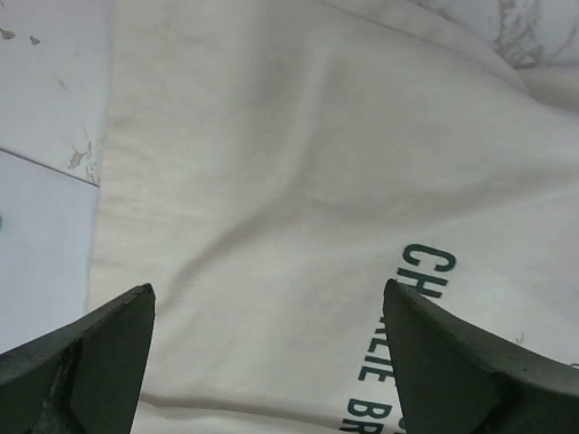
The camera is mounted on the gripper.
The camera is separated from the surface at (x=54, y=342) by 92 millimetres.
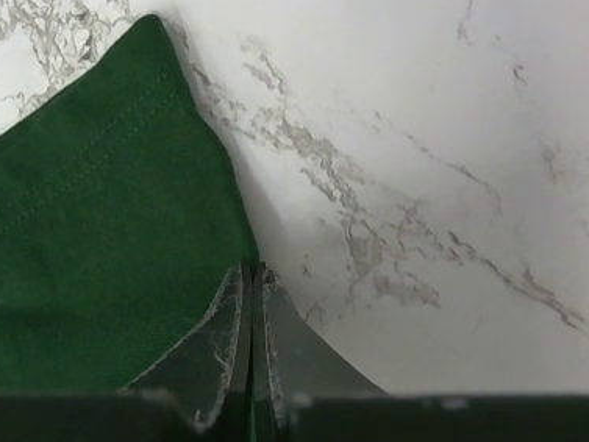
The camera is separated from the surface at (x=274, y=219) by 155 millimetres.
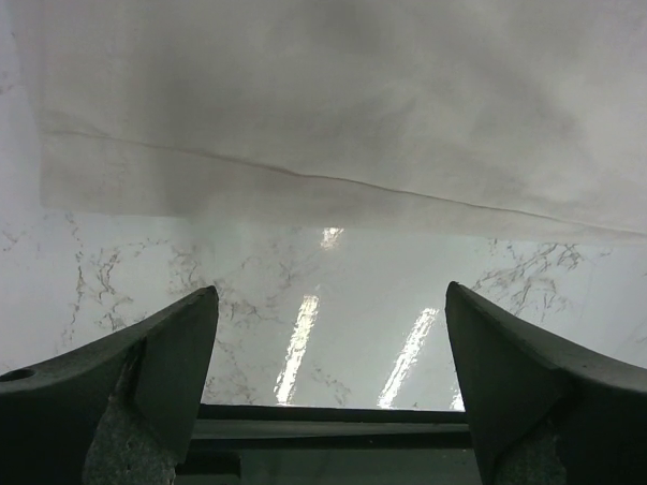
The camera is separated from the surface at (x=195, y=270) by 188 millimetres.
